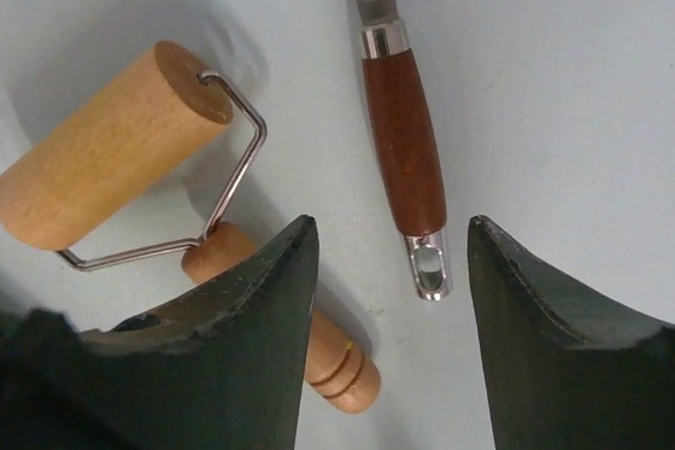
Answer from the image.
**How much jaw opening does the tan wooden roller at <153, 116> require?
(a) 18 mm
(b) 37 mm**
b

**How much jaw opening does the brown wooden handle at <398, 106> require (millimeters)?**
23 mm

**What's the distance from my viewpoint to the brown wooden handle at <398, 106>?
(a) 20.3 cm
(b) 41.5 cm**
a

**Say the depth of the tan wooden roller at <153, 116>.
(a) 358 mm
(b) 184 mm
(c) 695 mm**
b

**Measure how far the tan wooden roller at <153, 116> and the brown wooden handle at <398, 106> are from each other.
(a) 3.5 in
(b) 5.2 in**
a

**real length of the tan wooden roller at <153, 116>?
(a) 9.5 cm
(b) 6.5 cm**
a

